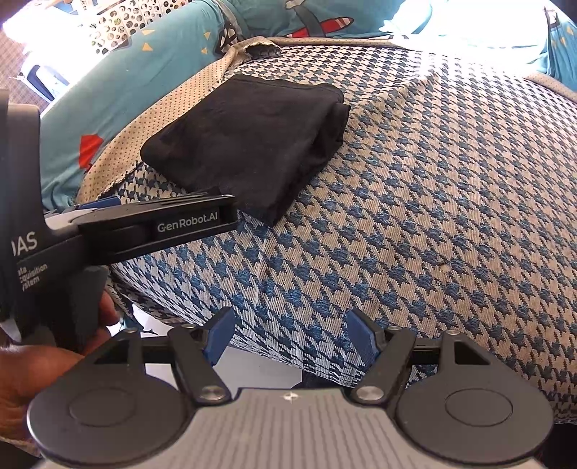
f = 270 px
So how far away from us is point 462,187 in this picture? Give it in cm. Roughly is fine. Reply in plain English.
Roughly 22 centimeters.
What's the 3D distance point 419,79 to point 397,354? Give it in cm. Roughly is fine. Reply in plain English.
Close to 39 centimeters.
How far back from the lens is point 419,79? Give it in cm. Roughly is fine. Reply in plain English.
Estimated at 30 centimeters.
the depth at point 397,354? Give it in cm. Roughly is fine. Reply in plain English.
I'd say 7 centimeters.
